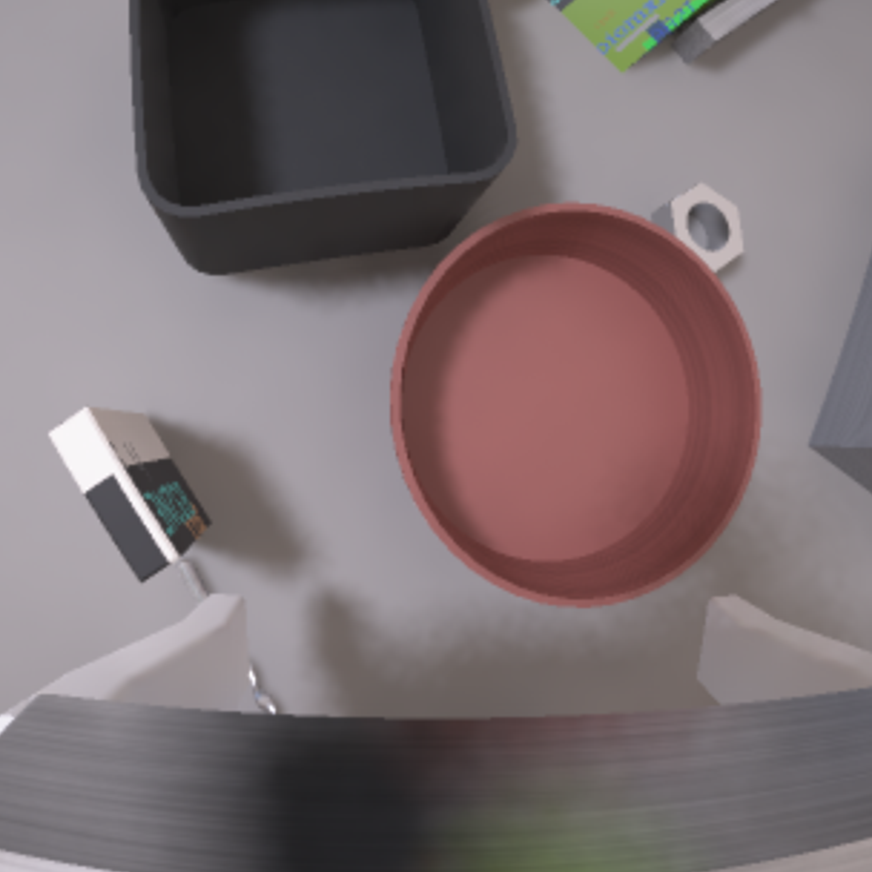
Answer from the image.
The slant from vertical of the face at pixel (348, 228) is 0 degrees.
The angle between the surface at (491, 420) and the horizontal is 0 degrees.
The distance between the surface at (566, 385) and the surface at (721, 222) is 3in.
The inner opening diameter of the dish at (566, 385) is 4in.
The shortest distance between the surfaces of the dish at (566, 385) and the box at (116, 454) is 2in.
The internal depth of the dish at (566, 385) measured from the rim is 1in.
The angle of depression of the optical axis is 79 degrees.
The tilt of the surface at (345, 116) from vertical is 90 degrees.
